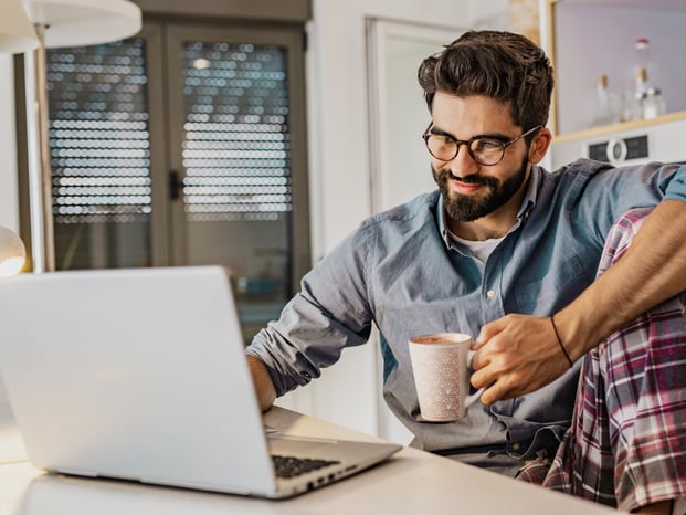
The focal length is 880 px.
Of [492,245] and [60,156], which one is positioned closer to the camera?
[492,245]

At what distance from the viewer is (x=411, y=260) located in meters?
1.51

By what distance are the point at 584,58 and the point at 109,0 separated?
133 centimetres

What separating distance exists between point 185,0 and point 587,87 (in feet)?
5.83

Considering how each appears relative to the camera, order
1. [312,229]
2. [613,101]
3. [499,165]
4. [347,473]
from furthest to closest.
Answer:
[312,229], [613,101], [499,165], [347,473]

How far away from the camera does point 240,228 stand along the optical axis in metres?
3.88

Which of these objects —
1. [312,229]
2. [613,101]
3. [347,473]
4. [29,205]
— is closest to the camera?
[347,473]

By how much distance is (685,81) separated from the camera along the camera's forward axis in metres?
2.44

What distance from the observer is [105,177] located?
11.9 ft

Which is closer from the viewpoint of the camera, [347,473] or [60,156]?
[347,473]

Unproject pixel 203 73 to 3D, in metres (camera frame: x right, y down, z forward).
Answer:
(-0.59, -0.79, 3.78)

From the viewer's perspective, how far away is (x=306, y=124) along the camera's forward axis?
3.87 m

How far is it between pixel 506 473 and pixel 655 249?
1.41 ft

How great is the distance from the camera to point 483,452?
1412 mm

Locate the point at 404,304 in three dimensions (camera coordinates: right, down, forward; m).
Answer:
(0.10, 0.08, 1.49)

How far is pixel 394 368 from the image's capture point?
1.52m

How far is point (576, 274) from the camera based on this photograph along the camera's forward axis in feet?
4.68

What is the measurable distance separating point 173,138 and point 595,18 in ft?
6.05

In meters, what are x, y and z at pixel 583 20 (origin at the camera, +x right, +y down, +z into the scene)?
(0.69, -0.68, 2.51)

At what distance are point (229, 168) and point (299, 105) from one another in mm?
414

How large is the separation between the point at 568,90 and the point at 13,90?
197 cm

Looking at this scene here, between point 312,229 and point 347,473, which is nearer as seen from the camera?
point 347,473

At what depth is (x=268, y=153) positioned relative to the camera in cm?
387
